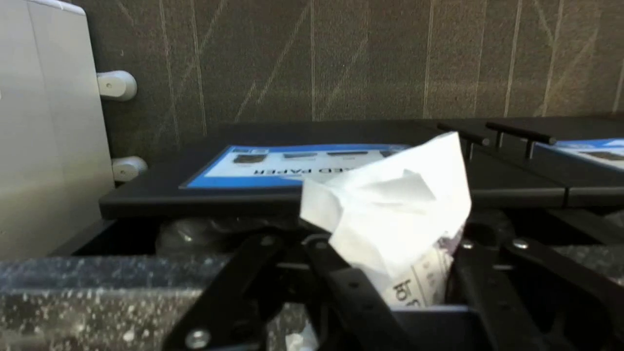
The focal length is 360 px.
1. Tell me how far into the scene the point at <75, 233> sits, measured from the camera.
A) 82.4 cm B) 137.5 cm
A
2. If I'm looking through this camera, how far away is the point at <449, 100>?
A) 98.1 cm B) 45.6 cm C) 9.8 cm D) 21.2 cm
A
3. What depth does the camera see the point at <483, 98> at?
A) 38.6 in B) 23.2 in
A
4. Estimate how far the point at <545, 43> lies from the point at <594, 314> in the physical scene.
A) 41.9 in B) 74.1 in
A
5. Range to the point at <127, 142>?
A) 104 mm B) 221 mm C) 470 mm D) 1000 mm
D
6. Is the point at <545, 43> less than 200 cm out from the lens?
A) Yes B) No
A
